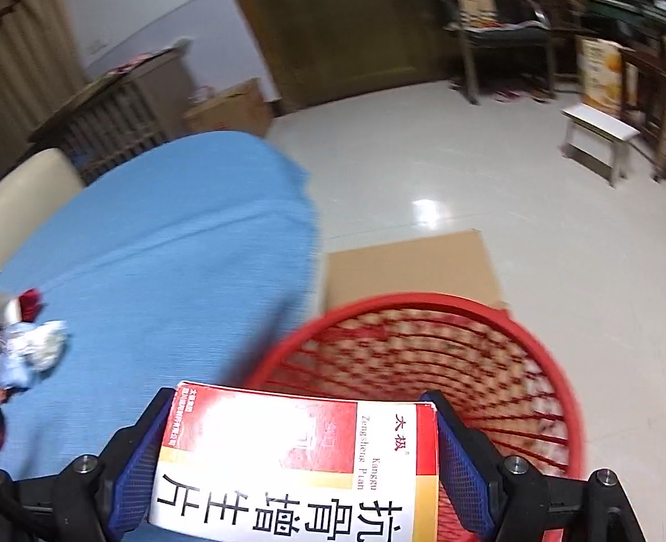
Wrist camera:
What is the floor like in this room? The floor is pale, smooth and shiny.
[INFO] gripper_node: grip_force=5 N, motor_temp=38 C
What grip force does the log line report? The log line reports a grip force of 5 N.
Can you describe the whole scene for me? A gripper with dark jaws holds a printed box with Chinese writing above a red openwork basket. A table with a blue cloth is on the left, and a flat piece of cardboard lies behind the basket. Further back in the room are a door, a chair and a small white-topped stool.
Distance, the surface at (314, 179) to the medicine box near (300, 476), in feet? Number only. 5.3
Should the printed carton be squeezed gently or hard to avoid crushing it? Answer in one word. Gently
